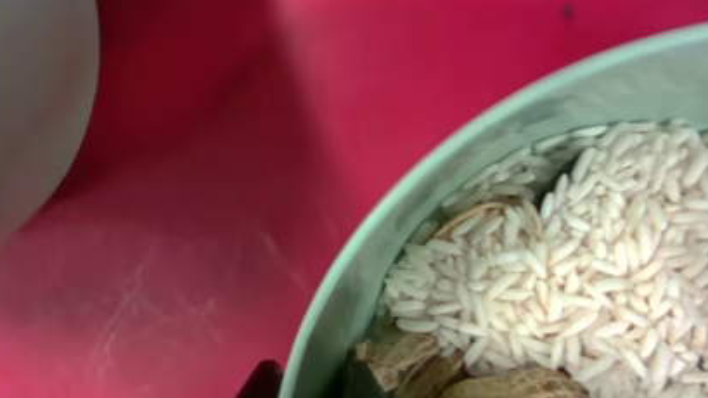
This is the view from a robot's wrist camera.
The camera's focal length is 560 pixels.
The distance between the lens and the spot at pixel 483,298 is 4.0 in.
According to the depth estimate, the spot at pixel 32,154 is 3.5 in from the camera.
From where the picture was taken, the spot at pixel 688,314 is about 4.0 in away.
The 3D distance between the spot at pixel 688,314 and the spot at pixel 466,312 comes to 1.5 in.
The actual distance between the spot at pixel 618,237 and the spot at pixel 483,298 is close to 1.0 in.
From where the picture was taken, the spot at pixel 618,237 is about 4.0 in away.
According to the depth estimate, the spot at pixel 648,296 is 4.0 in from the camera.
